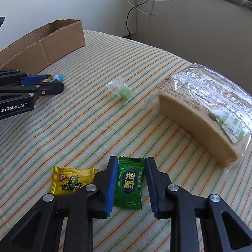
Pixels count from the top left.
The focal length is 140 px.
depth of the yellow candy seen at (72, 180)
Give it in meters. Its depth is about 0.109m.
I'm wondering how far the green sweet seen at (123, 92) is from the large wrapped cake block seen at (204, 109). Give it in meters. Straight line: 0.091m.
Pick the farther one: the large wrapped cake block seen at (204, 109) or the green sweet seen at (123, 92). The green sweet lies farther out.
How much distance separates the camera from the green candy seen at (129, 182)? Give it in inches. Roughly 4.2in.
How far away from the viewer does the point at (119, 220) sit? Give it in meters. The camera is 0.098m from the point at (119, 220).
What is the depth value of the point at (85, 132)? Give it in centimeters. Approximately 14.8cm.
